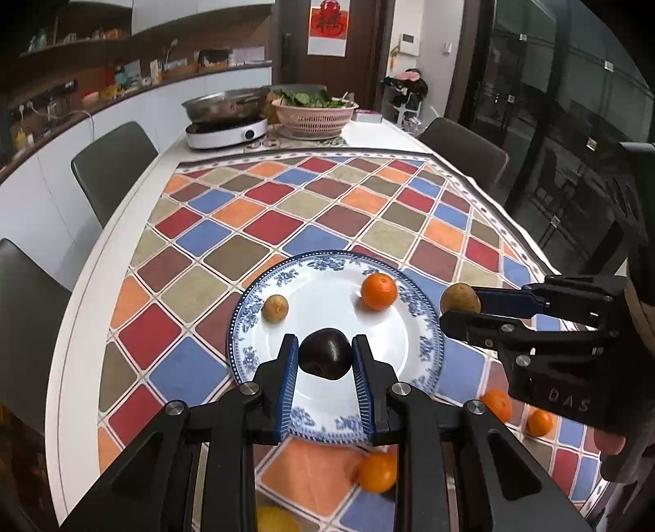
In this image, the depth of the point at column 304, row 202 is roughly 0.413m.
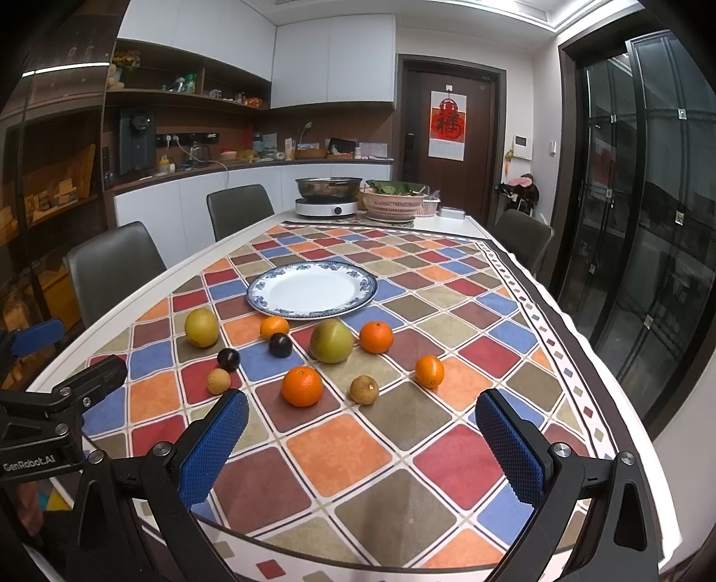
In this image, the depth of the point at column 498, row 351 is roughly 0.339m.
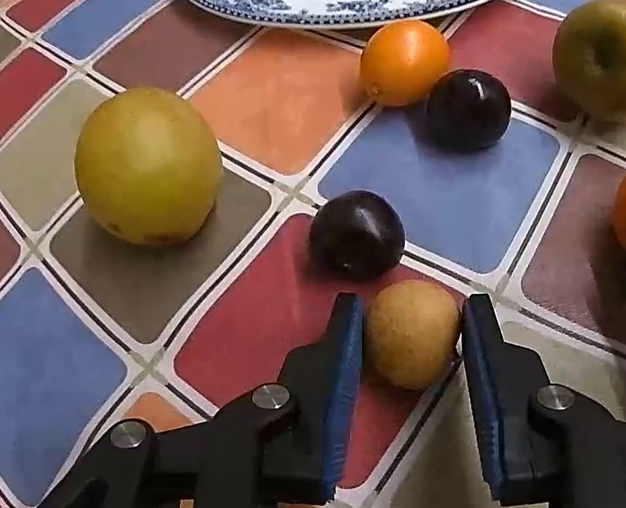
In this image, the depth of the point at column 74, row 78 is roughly 0.218m.
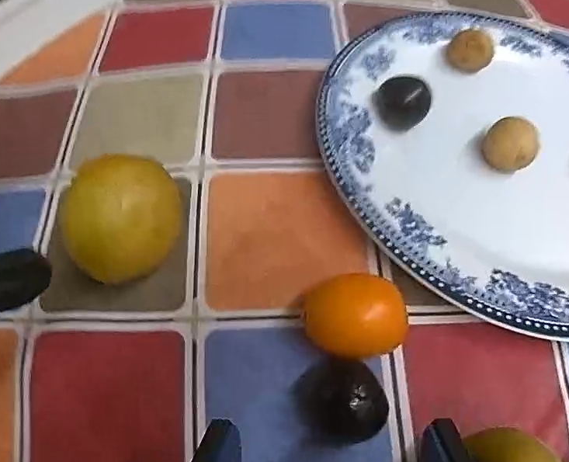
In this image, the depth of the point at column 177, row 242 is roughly 0.206m.
